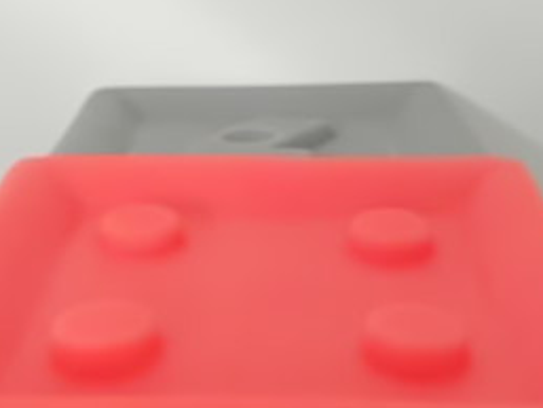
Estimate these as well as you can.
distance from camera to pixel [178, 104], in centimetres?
About 16.1 cm.
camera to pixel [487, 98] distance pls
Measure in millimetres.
The camera is 165 mm from pixel [487, 98].
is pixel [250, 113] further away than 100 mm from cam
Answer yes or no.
Yes
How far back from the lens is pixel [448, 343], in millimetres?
It's 74 mm away.
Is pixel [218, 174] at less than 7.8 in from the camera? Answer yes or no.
Yes
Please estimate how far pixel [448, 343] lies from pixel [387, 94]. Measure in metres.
Around 0.093 m, point to point.
